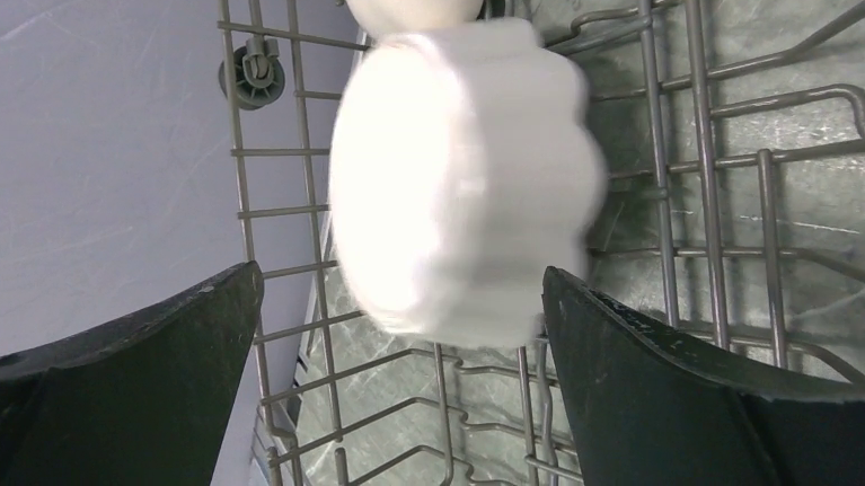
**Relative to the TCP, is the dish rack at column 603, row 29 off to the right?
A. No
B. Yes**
B.

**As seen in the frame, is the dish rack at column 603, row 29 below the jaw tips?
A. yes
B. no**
B.

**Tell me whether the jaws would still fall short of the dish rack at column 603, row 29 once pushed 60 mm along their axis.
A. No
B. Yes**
B.

